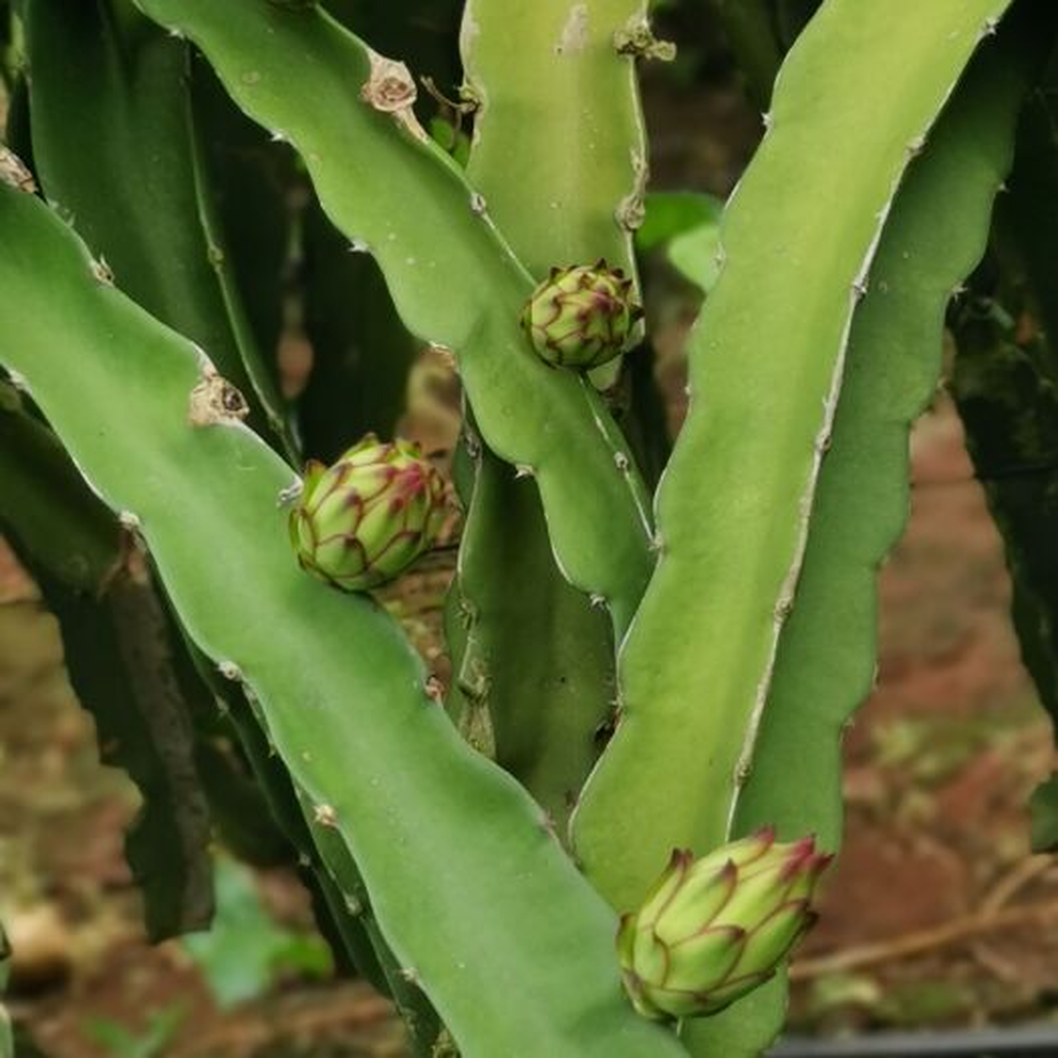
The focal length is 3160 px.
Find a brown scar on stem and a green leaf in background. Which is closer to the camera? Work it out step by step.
Brown scar on stem: at (393, 93), depth ≈ 85.4 cm
Green leaf in background: at (250, 944), depth ≈ 165.7 cm
Depths: 85.4 < 165.7
Answer: brown scar on stem
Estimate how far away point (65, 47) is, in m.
0.91
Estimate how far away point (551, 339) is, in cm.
83.4
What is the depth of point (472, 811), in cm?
76.9
